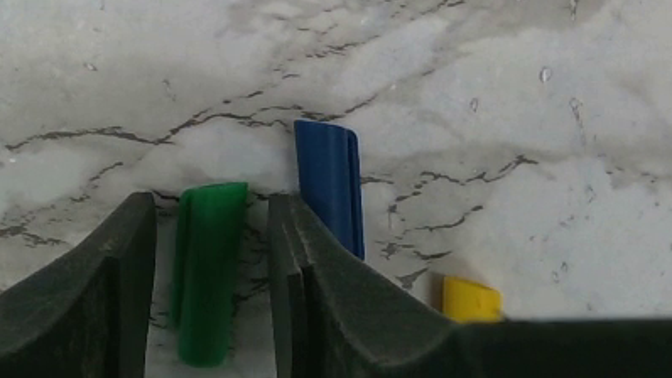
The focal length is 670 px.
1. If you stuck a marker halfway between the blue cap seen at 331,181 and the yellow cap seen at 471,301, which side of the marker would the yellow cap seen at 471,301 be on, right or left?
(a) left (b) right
b
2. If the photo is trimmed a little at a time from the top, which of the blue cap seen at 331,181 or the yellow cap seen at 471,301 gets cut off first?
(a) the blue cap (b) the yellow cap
a
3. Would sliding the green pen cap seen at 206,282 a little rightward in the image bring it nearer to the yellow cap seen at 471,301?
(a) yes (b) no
a
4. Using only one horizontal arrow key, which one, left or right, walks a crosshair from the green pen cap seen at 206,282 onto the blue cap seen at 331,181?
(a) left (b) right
b
